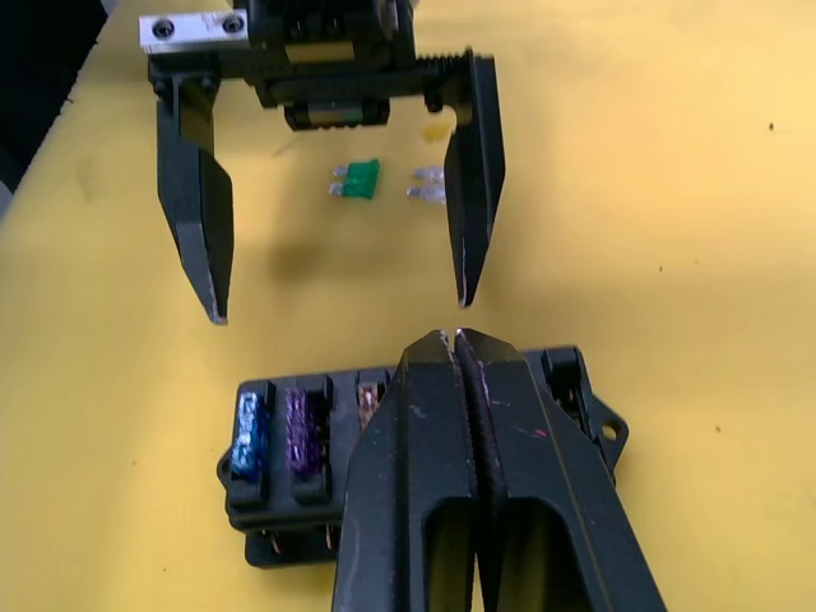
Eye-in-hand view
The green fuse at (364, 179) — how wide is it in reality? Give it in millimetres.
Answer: 17 millimetres wide.
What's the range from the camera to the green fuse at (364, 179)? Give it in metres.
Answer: That's 0.196 metres.
